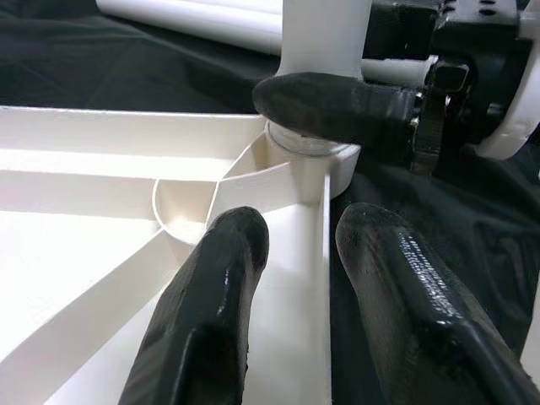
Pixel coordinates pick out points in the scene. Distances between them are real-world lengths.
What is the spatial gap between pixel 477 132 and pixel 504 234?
0.074 meters

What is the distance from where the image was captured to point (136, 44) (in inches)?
11.47

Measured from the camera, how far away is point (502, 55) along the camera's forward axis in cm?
12.0

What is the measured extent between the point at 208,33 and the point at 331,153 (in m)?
0.197

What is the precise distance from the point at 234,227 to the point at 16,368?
0.335ft

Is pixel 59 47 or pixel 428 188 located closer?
pixel 428 188

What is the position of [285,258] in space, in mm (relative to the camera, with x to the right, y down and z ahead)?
(8, 29, 170)

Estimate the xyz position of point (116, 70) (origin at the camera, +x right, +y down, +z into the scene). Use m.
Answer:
(-0.120, -0.102, 0.267)

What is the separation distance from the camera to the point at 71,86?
255 millimetres

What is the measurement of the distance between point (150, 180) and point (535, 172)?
0.222 meters

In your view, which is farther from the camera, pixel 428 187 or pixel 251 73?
pixel 251 73

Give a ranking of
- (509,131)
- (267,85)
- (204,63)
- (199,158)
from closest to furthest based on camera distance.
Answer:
(509,131) < (267,85) < (199,158) < (204,63)

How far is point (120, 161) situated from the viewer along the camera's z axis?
0.218 m

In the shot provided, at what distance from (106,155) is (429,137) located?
0.192 metres

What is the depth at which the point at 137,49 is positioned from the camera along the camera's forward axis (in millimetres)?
286

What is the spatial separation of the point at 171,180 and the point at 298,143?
0.225 feet

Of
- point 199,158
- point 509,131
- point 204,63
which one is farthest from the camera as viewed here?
point 204,63

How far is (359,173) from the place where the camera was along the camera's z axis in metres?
0.210

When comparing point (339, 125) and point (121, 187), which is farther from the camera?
point (121, 187)

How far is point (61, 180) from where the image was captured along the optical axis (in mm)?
185

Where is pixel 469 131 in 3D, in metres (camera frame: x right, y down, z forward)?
(0.080, -0.028, 0.136)

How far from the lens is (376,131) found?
13.7cm

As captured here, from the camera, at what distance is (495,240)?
0.175m
